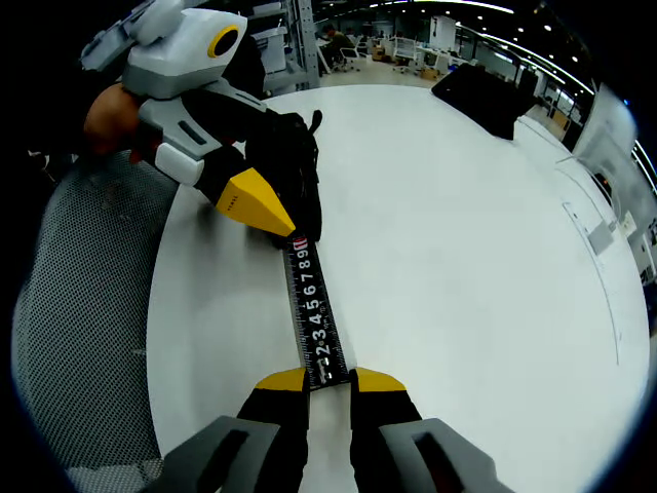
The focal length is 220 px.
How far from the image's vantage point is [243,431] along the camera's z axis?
0.156 ft

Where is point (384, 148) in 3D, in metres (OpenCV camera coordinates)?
(0.067, -0.138, 0.236)

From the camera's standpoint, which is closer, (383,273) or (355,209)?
(383,273)

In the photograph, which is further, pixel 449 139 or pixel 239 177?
pixel 449 139

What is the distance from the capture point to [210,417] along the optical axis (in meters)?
0.109

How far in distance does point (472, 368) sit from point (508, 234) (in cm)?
14.2

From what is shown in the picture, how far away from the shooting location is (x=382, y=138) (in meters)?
0.249

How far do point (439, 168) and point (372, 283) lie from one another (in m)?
0.170

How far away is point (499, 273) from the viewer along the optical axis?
0.149m

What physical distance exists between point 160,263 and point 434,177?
0.310 m

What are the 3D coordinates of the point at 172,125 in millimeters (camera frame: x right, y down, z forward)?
(-93, -80, 85)

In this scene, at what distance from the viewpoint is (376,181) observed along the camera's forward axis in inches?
8.08

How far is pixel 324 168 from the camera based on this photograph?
219mm

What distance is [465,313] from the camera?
0.448 feet

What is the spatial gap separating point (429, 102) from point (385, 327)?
47.5 centimetres

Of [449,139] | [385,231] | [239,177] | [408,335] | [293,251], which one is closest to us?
[239,177]

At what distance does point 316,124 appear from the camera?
0.272m
